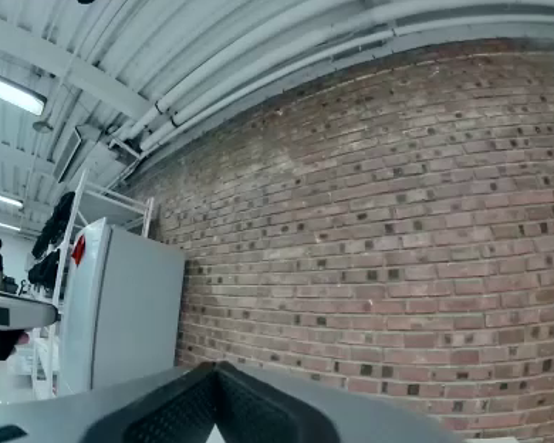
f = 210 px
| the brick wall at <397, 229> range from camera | 84 cm |
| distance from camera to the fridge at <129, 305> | 80 cm |
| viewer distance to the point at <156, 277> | 98 cm |
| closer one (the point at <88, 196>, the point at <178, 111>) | The point at <88, 196> |
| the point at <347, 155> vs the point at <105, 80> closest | The point at <347, 155> |
